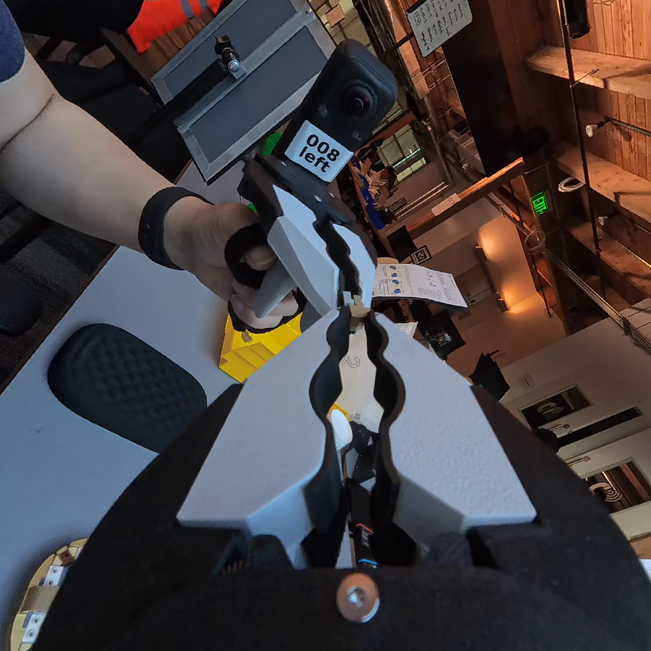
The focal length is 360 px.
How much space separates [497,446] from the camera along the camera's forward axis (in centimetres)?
7.2

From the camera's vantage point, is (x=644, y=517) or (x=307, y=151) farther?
(x=644, y=517)

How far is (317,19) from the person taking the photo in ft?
2.043

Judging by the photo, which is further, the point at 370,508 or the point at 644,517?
the point at 644,517

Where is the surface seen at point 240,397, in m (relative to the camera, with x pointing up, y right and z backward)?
(-0.019, -0.020, -0.093)

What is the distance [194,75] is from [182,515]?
823 mm

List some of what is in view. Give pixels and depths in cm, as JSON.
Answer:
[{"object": "round tray", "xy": [35, 605], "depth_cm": 28.2}, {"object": "black chair armrest", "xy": [127, 384], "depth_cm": 44.6}, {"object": "white table", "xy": [71, 450], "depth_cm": 38.1}]

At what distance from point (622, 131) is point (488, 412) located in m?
5.195

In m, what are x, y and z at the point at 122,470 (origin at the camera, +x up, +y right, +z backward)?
(-0.158, -0.214, -0.409)

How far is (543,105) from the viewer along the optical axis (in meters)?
4.608

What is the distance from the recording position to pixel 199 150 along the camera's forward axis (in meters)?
0.689

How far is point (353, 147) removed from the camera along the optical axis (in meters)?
0.255

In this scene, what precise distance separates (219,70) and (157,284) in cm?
36.6

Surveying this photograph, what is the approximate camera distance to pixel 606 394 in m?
4.266

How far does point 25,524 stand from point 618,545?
0.417 meters

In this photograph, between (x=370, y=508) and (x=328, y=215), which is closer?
(x=328, y=215)

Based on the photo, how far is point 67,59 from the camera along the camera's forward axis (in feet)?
4.768

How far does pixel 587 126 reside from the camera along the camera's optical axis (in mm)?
3824
